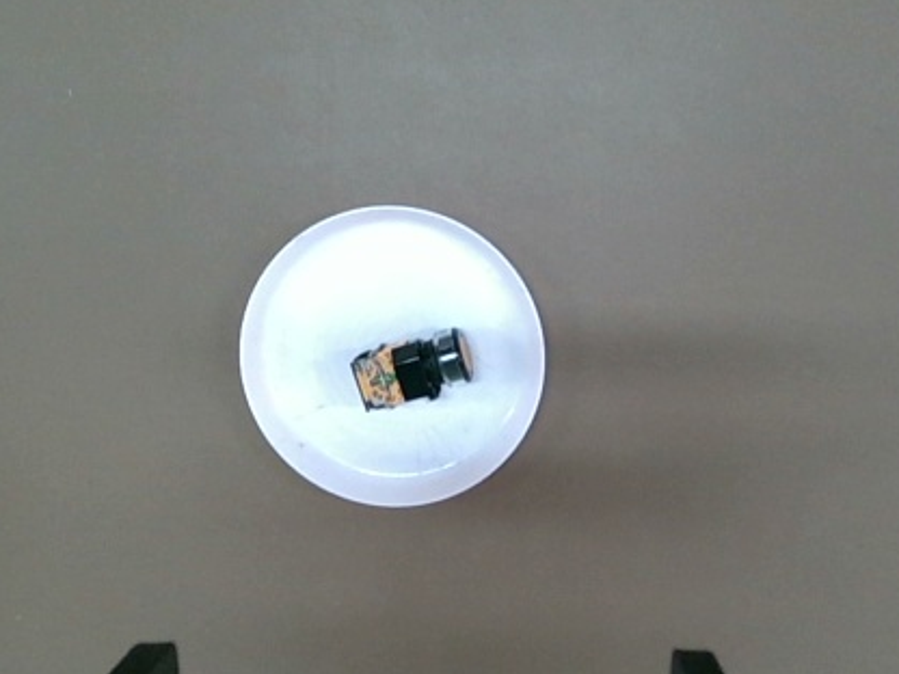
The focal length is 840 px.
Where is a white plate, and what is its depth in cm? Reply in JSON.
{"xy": [368, 277], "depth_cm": 51.0}
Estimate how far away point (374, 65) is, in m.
0.49
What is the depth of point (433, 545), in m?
0.55
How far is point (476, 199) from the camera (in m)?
0.51
